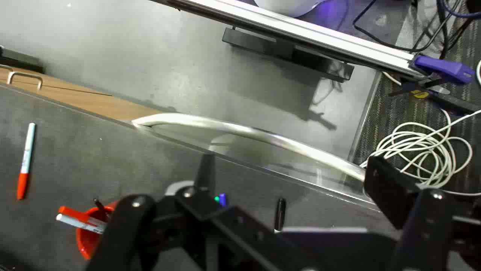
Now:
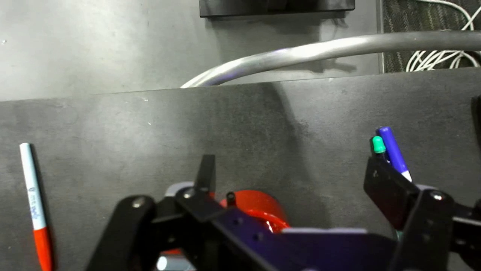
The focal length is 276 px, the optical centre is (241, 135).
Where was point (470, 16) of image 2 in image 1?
[451, 121]
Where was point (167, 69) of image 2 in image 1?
[183, 71]
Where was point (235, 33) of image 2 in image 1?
[248, 62]
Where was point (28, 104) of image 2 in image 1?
[43, 102]
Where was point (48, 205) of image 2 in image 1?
[33, 162]
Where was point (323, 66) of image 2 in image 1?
[309, 115]
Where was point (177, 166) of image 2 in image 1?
[107, 169]
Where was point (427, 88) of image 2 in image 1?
[256, 181]
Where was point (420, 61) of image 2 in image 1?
[392, 143]
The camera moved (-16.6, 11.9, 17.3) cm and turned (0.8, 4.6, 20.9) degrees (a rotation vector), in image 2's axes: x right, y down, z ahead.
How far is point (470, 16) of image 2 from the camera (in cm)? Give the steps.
Same point in image 1: (451, 121)
Lens distortion: small
Corrected for the turn = (451, 121) rotated by (-0.8, -4.6, -20.9) degrees = (401, 59)
Disparity in x = 401 − 470 = -69 px
Pixels from centre = 401 − 241 = 160 px
Depth = (focal length × move right − pixels from centre × move ahead) ÷ disparity = (276 × (-16.6) − 160 × 17.3) ÷ (-69) = (-4581.6 − 2768) ÷ (-69) = -7349.6 ÷ (-69) = 106.5 cm
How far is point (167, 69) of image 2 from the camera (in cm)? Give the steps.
Same point in image 1: (183, 71)
Lens distortion: small
Corrected for the turn = (183, 71) rotated by (-0.8, -4.6, -20.9) degrees = (141, 103)
Disparity in y = 103 − 69 = 34 px
Pixels from centre = 103 − 135 = -32 px
Depth = (focal length × move down − pixels from centre × move ahead) ÷ disparity = (276 × 11.9 − (-32) × 17.3) ÷ 34 = (3284.4 − (-553.6)) ÷ 34 = 3838 ÷ 34 = 112.9 cm
